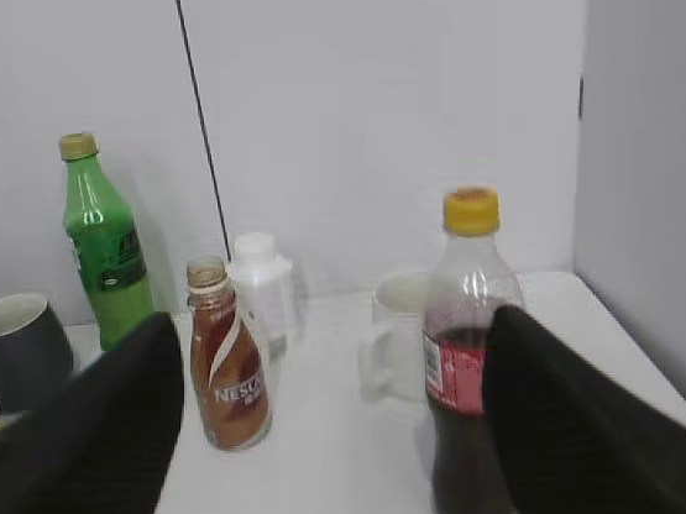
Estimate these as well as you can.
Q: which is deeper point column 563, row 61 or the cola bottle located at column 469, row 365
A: Point column 563, row 61 sits farther back.
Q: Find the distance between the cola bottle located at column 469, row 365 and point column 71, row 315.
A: They're about 51.4 cm apart.
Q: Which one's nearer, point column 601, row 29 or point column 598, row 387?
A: That would be point column 598, row 387.
